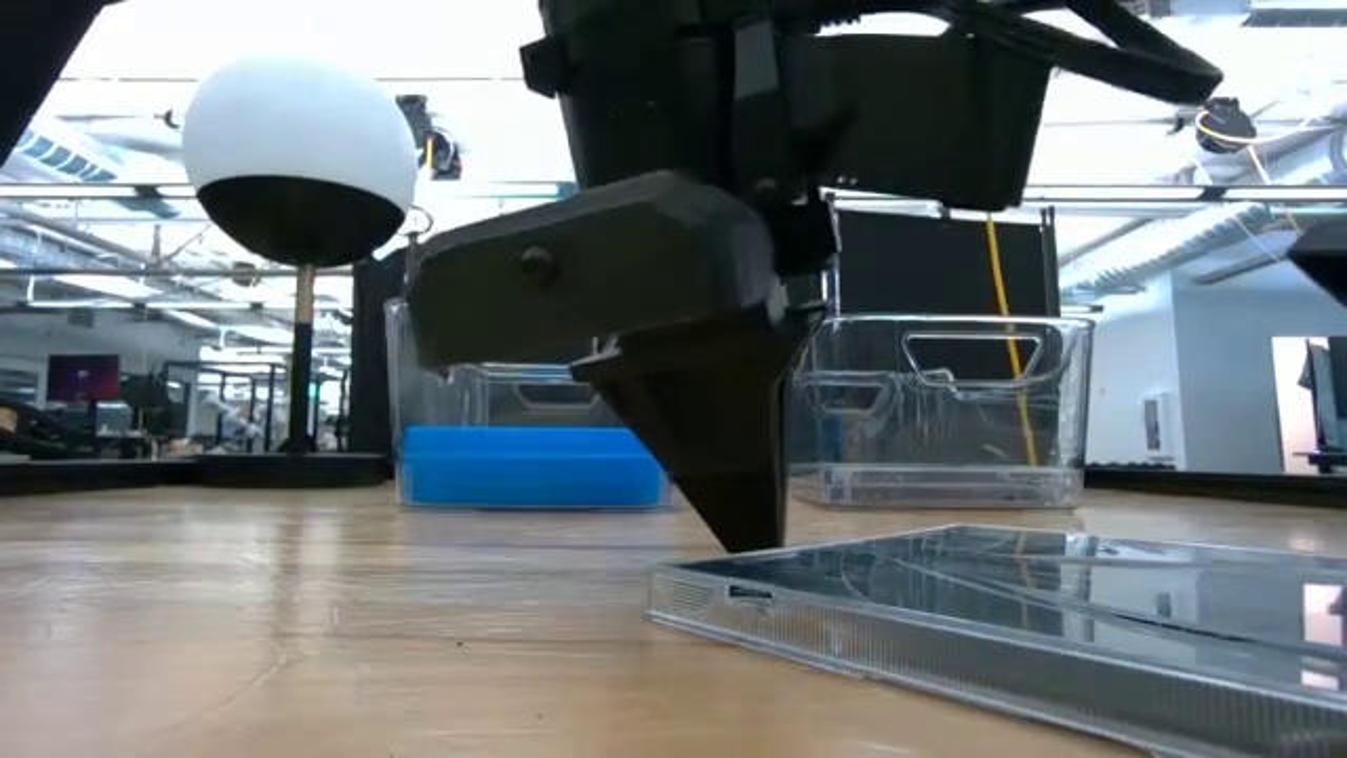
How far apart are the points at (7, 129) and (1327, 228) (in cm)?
55.9
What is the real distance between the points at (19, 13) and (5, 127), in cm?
6.1
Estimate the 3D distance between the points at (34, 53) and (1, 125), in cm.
4.3
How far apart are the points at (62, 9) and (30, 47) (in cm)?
2.4
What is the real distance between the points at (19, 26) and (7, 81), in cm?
2.9
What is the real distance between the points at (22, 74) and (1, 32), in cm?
2.1
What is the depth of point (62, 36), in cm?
32.5
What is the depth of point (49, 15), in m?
0.316
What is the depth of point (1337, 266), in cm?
22.8
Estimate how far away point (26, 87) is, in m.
0.332
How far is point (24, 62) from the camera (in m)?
0.324
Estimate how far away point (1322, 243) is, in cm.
21.7
